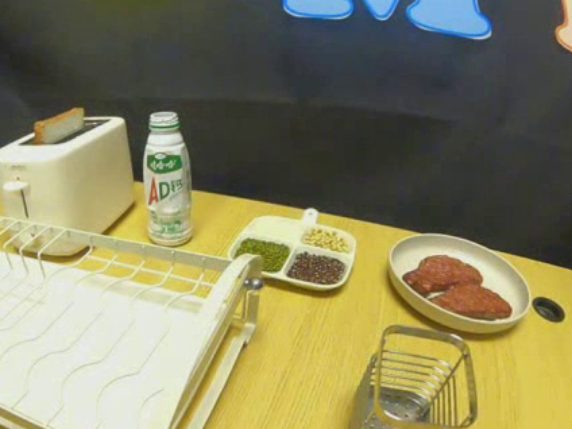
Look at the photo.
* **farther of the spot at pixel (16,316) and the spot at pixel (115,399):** The spot at pixel (16,316)
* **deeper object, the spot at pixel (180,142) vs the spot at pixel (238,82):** The spot at pixel (238,82)
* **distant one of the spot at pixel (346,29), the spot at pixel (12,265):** The spot at pixel (346,29)
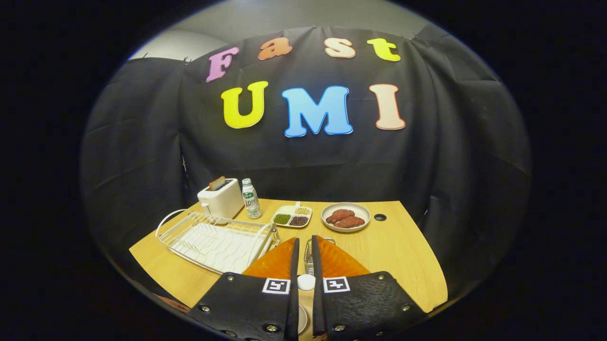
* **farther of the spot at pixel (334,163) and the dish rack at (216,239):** The spot at pixel (334,163)
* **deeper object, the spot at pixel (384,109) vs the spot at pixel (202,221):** The spot at pixel (384,109)
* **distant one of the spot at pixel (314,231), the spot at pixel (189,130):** The spot at pixel (189,130)
